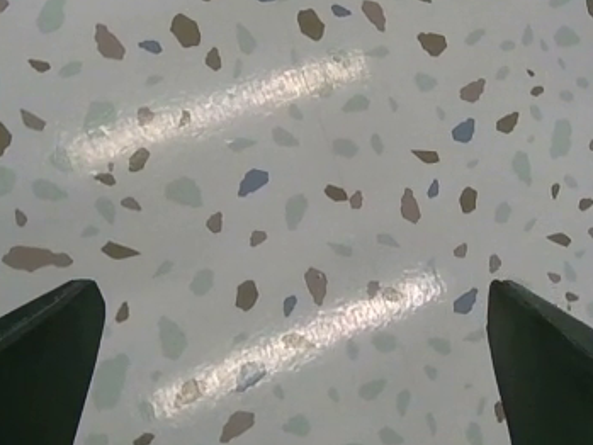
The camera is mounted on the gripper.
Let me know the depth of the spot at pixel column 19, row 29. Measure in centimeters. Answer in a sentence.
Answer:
In this image, the depth of the spot at pixel column 19, row 29 is roughly 32.9 centimeters.
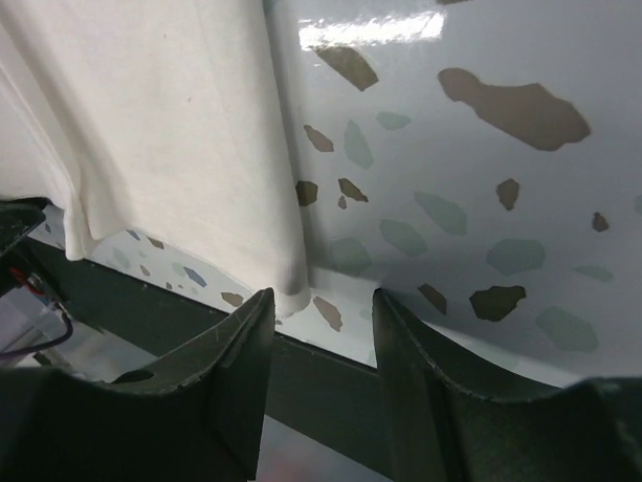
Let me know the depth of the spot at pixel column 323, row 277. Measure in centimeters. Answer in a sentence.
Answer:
In this image, the depth of the spot at pixel column 323, row 277 is roughly 16.1 centimeters.
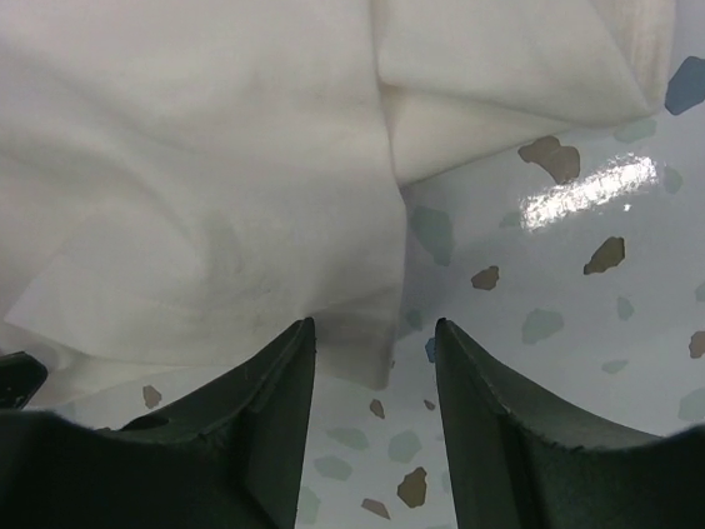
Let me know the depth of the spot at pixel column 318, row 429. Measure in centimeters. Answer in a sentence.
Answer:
In this image, the depth of the spot at pixel column 318, row 429 is roughly 19.5 centimeters.
